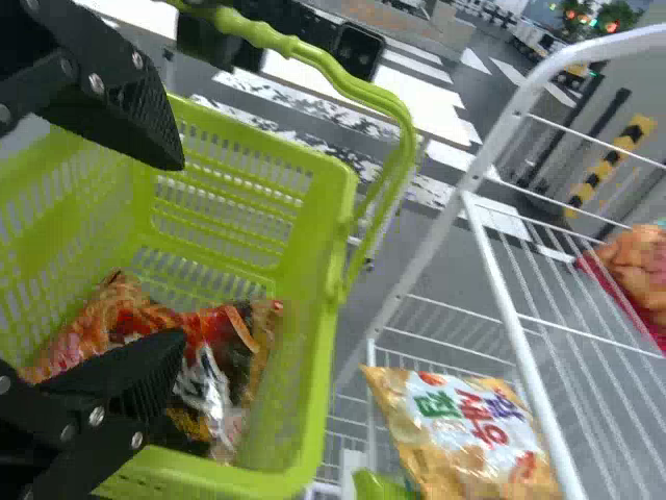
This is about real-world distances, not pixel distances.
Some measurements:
the spot at (131, 54) → the spot at (478, 440) length: 46.8 centimeters.
range to the spot at (98, 135): 13.3 centimeters.
distance from camera to the spot at (76, 94): 10.7 centimeters.
the spot at (460, 44) depth: 492.5 centimeters.
camera range to the spot at (141, 120): 12.7 centimeters.
depth to the spot at (478, 440): 44.2 centimeters.
